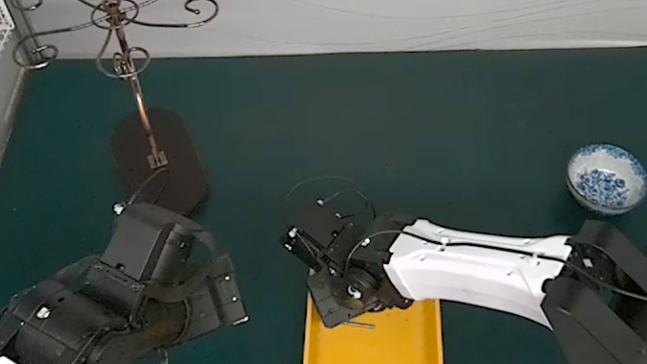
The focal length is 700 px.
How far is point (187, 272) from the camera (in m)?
0.666
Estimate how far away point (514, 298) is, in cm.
56.2
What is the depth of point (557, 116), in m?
1.169
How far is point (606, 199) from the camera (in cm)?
104.2
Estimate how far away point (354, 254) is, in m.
0.697
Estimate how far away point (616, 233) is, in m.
0.554
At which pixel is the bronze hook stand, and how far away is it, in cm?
(160, 162), 107.2 cm
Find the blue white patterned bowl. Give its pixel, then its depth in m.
(609, 180), 1.058 m
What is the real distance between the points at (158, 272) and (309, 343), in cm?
33.2
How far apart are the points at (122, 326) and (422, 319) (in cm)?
50.4
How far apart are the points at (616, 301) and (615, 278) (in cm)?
2.0
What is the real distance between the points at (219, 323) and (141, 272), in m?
0.139
